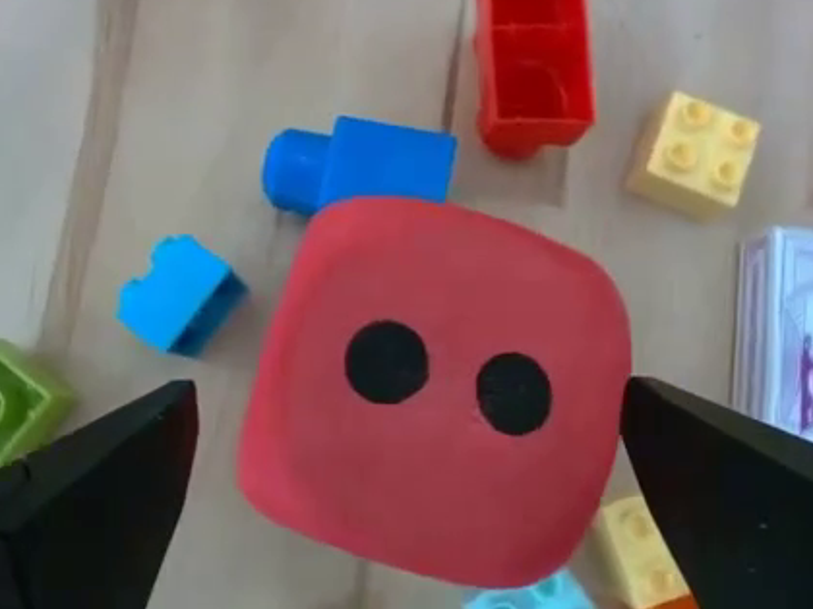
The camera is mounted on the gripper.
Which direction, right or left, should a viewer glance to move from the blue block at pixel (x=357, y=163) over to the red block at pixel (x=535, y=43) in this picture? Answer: right
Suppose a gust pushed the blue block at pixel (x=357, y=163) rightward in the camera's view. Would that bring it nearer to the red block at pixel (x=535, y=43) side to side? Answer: yes
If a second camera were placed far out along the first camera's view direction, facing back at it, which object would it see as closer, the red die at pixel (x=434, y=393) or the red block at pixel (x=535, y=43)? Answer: the red block
